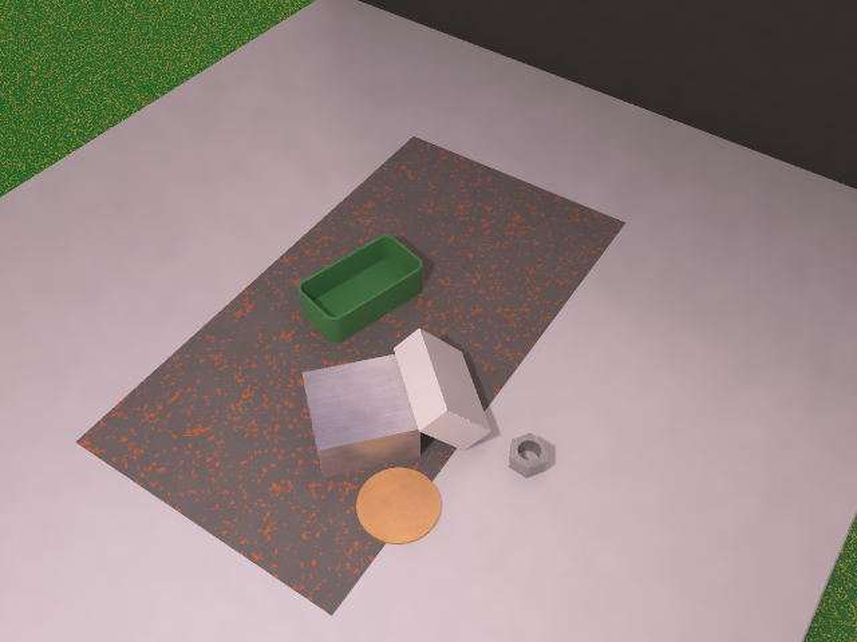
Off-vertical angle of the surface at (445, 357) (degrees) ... 42 degrees
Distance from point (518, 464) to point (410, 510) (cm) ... 12.3 cm
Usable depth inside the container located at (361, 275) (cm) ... 3.8 cm
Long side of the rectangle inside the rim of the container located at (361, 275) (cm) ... 13.9 cm
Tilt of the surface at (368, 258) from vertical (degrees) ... 1 degree
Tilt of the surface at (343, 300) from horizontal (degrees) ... 0 degrees
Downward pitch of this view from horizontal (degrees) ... 49 degrees
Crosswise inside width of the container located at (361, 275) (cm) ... 7.1 cm
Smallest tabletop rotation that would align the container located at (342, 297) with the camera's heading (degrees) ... 48 degrees
